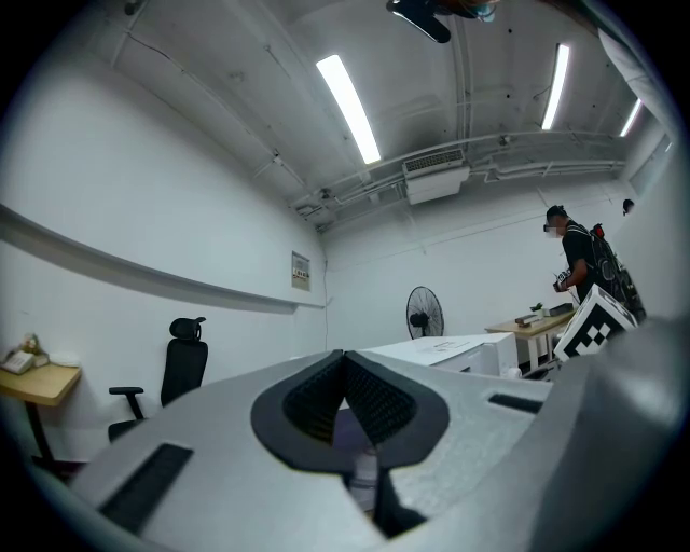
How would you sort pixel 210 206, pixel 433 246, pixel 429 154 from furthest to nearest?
pixel 433 246 > pixel 429 154 > pixel 210 206

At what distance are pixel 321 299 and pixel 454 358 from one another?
266.1cm

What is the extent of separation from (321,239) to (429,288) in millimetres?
2204

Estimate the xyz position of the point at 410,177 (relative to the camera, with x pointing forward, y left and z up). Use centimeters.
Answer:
(204.9, -96.9, 136.8)

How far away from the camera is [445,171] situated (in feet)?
6.118

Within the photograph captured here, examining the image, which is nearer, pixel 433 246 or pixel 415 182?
pixel 415 182

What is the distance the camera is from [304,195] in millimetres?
2357

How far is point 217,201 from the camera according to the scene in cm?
132.0

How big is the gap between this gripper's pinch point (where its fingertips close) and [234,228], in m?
1.866

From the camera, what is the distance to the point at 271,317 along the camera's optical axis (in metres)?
1.877

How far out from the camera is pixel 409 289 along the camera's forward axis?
2.403 m

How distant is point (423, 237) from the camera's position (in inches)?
98.08

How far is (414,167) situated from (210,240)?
2553 mm

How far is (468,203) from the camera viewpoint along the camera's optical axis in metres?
2.264

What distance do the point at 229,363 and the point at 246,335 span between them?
34.0cm

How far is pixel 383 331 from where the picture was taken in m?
2.388

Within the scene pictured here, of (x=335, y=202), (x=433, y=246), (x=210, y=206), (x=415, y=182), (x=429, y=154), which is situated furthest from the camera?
(x=335, y=202)

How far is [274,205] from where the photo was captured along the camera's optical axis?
2.135m

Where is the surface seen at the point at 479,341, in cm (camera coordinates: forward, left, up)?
(24.2, -26.0, -13.2)

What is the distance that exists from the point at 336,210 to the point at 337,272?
1150 millimetres

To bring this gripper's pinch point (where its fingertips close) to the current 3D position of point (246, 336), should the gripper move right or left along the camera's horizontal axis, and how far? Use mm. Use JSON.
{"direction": "left", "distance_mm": 1029}

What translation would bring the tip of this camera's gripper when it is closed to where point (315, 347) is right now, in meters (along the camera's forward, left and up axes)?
(2.295, 0.444, -1.145)

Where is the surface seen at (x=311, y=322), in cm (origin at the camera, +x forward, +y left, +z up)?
(245.6, 50.2, -80.2)

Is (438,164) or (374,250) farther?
(374,250)

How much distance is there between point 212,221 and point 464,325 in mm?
3296

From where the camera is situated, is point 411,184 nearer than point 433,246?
Yes

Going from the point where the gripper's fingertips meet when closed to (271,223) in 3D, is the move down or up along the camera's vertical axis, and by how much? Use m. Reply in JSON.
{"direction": "up", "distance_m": 0.702}
